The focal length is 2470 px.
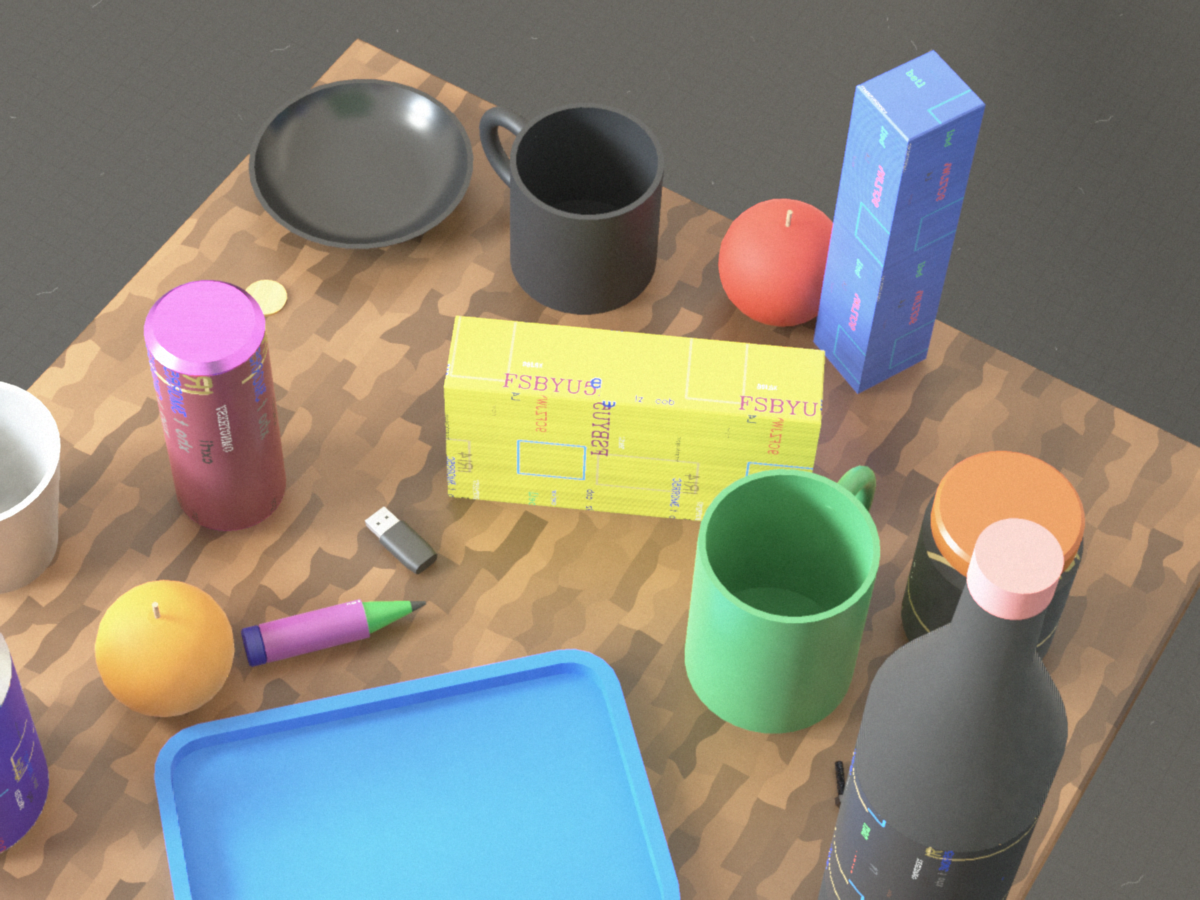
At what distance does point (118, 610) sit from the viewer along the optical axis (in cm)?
110.0

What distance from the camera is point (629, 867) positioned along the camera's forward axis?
109.0cm

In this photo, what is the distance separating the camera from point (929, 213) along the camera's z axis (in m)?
1.146

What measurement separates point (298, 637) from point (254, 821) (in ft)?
0.292

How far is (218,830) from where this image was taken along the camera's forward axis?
3.588 ft

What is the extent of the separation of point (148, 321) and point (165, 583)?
11.8 centimetres

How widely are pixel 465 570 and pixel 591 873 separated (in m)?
0.168

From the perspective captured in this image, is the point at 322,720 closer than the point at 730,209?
Yes

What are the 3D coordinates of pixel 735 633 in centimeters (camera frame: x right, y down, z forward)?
(5.9, 8.0, 107.2)

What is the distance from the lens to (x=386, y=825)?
1.098m

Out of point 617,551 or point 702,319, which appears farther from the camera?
point 702,319

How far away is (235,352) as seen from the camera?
108.0cm

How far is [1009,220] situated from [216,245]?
1.052m

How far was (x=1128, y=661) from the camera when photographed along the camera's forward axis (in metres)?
1.160

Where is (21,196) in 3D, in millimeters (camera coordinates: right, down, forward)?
(-504, -221, 2153)

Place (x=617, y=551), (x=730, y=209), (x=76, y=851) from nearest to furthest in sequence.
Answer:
(x=76, y=851)
(x=617, y=551)
(x=730, y=209)

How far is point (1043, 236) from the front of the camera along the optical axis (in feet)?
7.095

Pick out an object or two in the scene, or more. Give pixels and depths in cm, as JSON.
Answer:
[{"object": "bolt", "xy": [840, 782], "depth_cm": 111.4}, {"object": "plug", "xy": [402, 541], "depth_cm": 117.6}]
